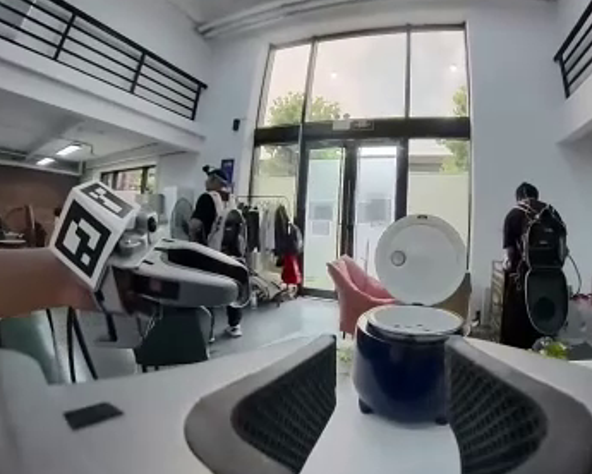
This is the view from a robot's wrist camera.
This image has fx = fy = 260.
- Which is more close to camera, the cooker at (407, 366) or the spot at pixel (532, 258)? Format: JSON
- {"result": "cooker at (407, 366)"}
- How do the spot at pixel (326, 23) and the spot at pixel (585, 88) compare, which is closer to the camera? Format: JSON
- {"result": "spot at pixel (585, 88)"}
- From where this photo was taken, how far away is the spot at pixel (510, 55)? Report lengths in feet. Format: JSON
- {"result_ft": 7.3}
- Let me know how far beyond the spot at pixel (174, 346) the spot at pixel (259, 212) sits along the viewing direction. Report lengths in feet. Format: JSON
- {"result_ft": 8.4}
